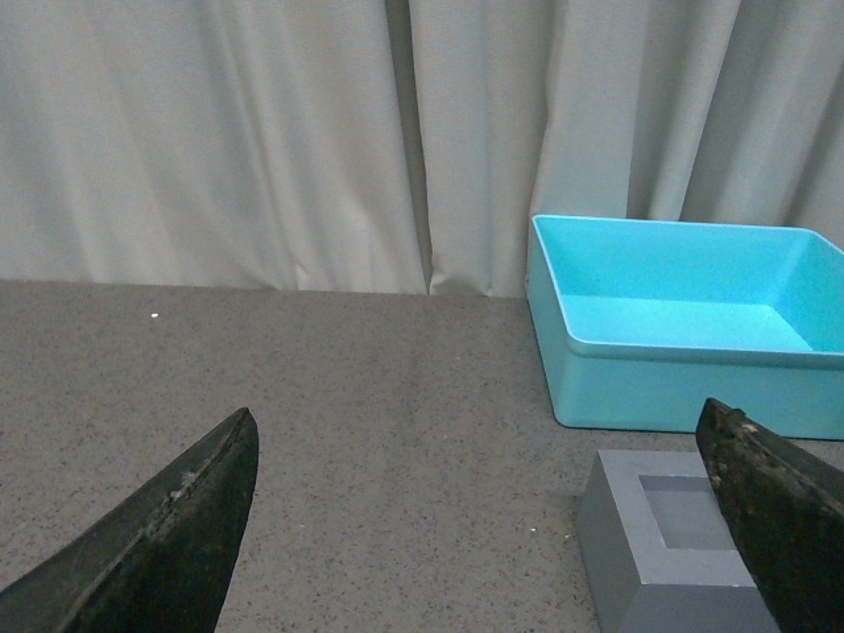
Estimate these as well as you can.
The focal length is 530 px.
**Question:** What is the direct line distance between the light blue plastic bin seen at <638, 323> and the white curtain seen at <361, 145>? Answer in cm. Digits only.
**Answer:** 37.0

